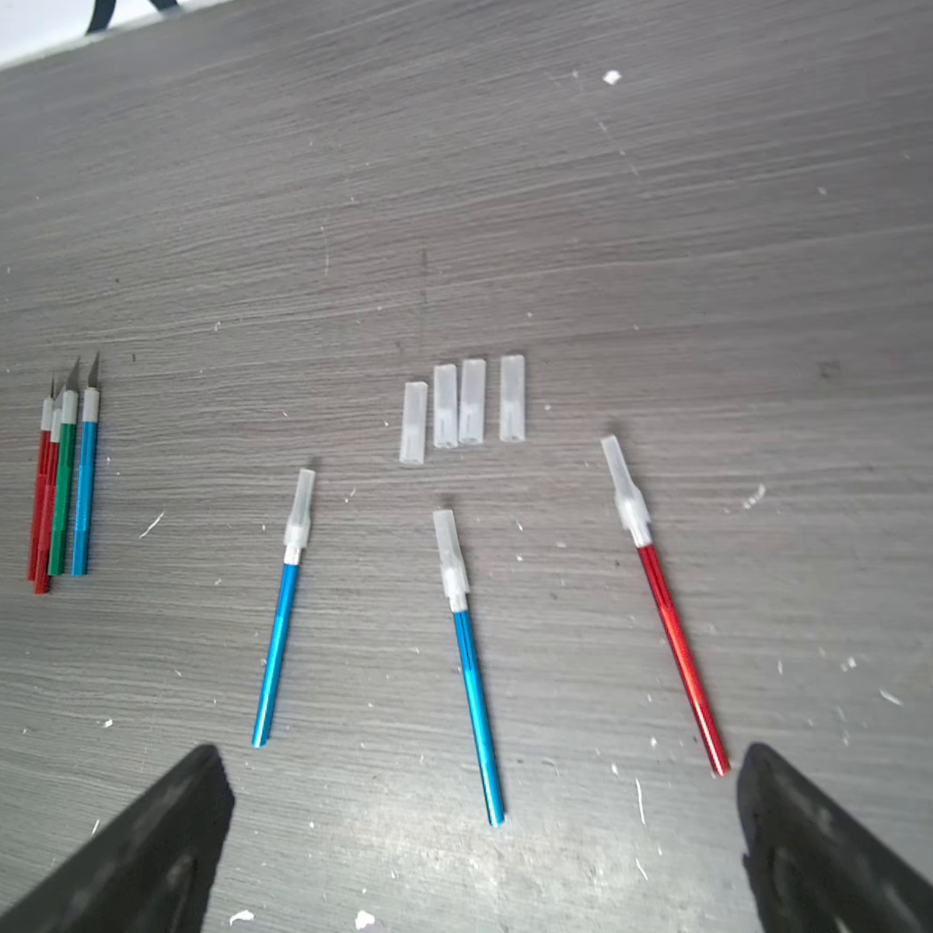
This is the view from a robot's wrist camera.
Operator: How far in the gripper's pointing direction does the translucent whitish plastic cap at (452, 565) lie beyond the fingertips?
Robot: 15.5 cm.
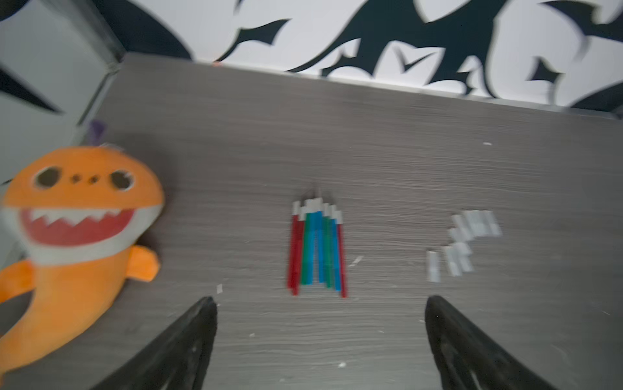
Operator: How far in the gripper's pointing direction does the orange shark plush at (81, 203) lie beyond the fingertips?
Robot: 13.0 cm.
